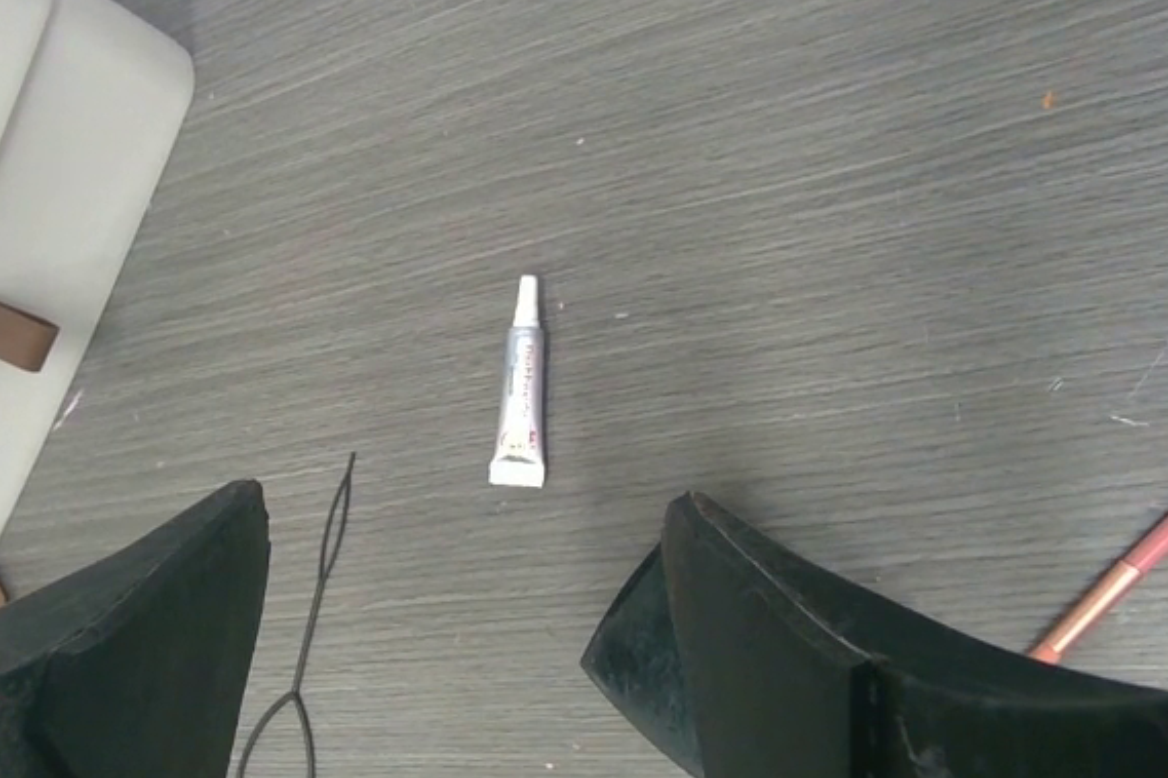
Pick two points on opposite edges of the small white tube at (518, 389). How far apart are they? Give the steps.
Physical span: about 6.7 cm
Edge pixels: (518, 290), (518, 487)
Span in the image = 487 - 290 = 197 px
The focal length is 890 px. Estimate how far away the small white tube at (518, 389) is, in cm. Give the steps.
Depth = focal length * physical span / span in the image = 890 * 6.7 / 197 = 30.3 cm
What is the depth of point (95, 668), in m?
0.08
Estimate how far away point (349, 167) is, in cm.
34.7
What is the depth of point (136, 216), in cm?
38.7
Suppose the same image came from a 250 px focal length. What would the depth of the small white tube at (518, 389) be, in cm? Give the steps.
Depth = focal length * physical span / span in the image = 250 * 6.7 / 197 = 8.5 cm
